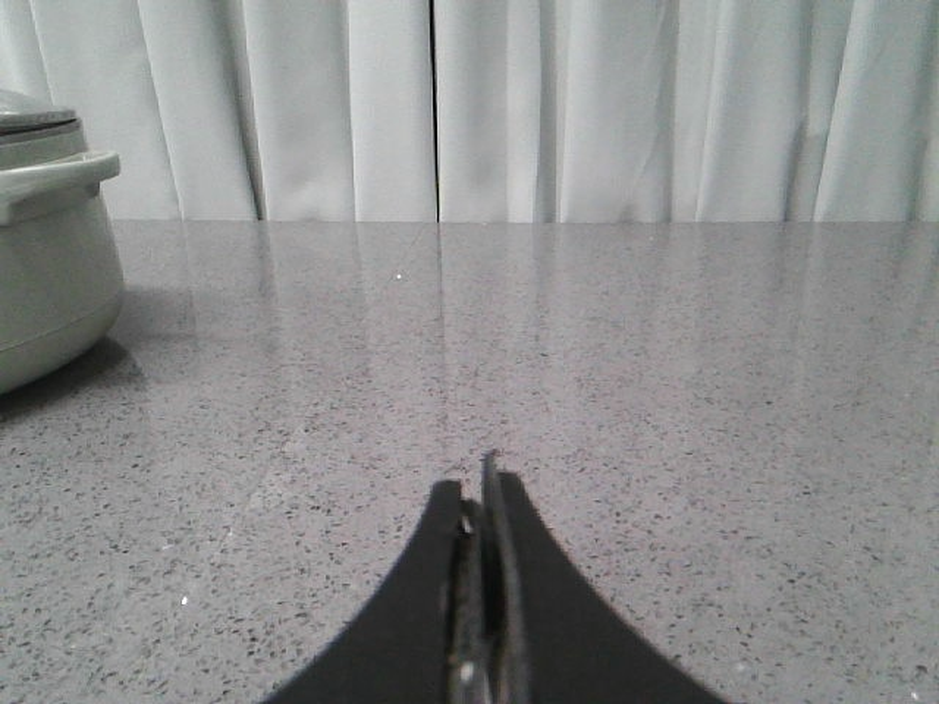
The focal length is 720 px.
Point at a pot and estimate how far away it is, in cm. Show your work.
Location: (44, 250)
Endpoints: (62, 109), (62, 365)
Apparent span = 365 - 109 = 256 px
Real span ≈ 13.9 cm
Depth = focal length * real span / apparent span = 720 * 13.9 / 256 = 39.1 cm
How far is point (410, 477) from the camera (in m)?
0.315
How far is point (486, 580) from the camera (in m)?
0.096
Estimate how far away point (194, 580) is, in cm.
25.6
